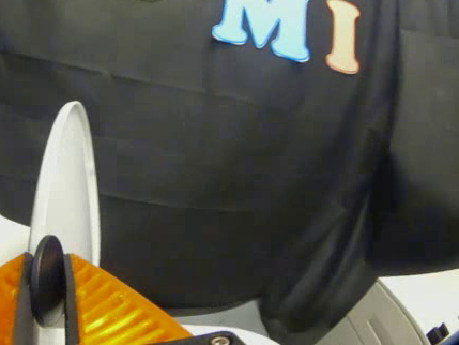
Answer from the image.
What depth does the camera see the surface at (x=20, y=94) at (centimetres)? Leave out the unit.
78.2
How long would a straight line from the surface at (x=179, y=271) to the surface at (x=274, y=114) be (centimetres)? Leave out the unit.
67.3
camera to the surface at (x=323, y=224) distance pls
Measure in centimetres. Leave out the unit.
145.7
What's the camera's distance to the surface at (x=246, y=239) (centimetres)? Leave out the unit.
127.4
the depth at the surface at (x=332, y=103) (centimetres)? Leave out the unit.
129.3
